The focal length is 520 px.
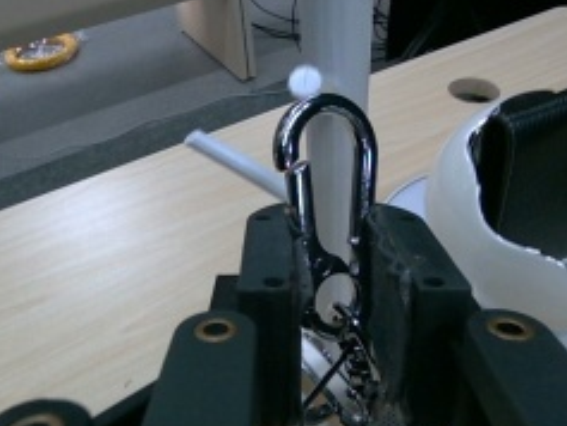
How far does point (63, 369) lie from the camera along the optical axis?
30.0 cm

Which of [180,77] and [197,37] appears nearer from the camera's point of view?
[180,77]

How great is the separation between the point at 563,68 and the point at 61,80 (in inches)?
92.08

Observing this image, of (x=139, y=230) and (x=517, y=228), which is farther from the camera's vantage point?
(x=139, y=230)

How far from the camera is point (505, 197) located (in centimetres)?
24.7

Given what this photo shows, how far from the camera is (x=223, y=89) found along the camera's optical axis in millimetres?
2289

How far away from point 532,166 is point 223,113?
6.486ft

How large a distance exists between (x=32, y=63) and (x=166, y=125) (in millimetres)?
914

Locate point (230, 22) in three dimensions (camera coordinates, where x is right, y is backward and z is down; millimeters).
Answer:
(-219, -2166, -795)

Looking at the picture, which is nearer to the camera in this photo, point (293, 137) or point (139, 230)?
point (293, 137)

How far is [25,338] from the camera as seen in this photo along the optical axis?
1.034 feet

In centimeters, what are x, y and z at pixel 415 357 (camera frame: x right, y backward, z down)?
(1.9, -7.5, 2.1)

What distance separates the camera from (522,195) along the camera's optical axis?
0.821ft

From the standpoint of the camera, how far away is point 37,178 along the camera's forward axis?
73.97 inches

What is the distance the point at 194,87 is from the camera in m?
2.318

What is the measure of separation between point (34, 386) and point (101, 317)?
0.053m

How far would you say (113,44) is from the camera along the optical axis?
2.669 metres

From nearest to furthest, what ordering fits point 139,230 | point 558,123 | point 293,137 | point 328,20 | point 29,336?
point 293,137
point 328,20
point 558,123
point 29,336
point 139,230

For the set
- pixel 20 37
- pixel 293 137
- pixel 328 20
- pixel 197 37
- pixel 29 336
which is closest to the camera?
pixel 293 137

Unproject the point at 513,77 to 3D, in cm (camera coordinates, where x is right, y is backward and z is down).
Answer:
(23.8, -53.2, -14.0)

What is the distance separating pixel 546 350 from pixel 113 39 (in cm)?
294.0

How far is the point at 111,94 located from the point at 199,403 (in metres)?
2.424

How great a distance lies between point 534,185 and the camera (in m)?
0.249
